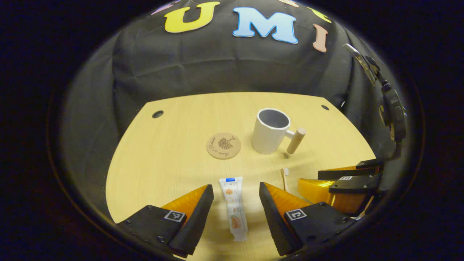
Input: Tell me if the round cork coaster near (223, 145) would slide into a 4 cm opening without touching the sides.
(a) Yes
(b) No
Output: b
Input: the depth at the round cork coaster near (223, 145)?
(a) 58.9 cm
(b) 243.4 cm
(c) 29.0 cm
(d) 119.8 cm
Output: c
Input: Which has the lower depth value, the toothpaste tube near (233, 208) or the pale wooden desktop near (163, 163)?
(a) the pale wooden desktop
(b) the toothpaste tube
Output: b
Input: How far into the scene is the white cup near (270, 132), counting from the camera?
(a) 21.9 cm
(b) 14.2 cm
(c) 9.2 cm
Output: a
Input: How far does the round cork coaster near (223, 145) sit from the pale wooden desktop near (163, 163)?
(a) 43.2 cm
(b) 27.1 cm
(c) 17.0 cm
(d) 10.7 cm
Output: c
